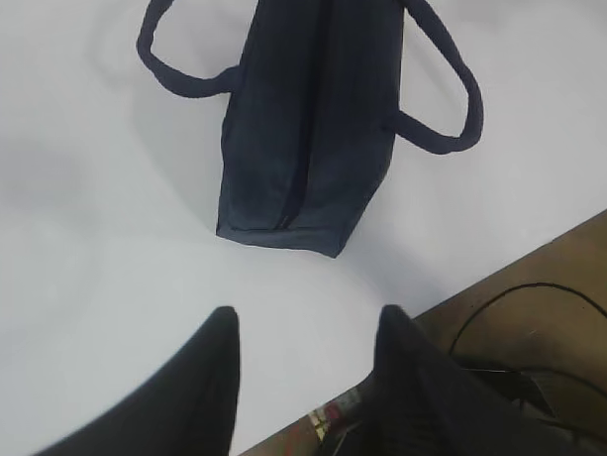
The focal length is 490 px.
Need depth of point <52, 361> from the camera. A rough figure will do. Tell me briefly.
Point <52, 361> appears at a camera distance of 46 centimetres.
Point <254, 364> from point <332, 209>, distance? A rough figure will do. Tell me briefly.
Straight-line distance, point <254, 364> to point <332, 209>: 19 centimetres.
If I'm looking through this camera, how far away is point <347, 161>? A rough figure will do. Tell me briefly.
Point <347, 161> sits 34 centimetres from the camera.
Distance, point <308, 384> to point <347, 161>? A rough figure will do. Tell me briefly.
A straight line from point <308, 384> to point <347, 161> would be 24 centimetres long.
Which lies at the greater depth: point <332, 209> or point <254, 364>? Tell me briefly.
As for point <332, 209> and point <254, 364>, the farther away is point <254, 364>.
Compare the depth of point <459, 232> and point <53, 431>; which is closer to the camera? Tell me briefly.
Between point <53, 431> and point <459, 232>, the nearer to the camera turns out to be point <53, 431>.
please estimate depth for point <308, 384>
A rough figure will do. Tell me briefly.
Along the camera's viewing axis, point <308, 384> is 47 centimetres out.
